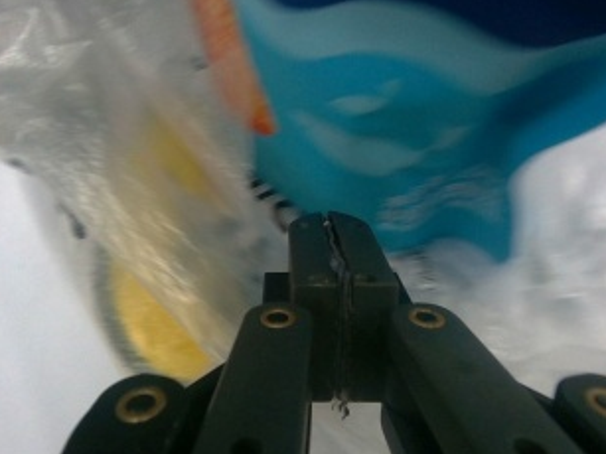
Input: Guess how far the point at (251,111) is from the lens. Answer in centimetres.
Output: 12.0cm
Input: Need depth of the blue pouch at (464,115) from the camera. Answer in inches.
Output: 3.3in
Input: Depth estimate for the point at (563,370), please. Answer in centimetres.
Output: 11.4cm
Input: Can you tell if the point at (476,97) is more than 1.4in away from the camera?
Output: Yes
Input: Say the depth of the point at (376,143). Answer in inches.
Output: 3.7in
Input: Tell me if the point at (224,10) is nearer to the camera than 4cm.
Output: No
